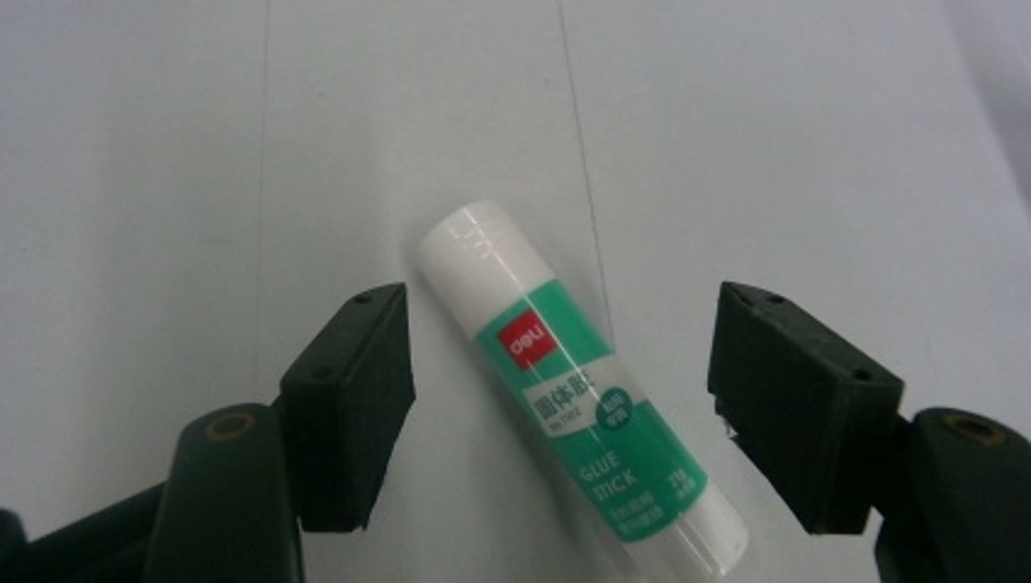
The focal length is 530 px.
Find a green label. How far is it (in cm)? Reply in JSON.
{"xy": [572, 392], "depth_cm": 11.4}
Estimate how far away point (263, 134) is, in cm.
14.7
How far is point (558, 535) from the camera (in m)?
0.13
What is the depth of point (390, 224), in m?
0.14
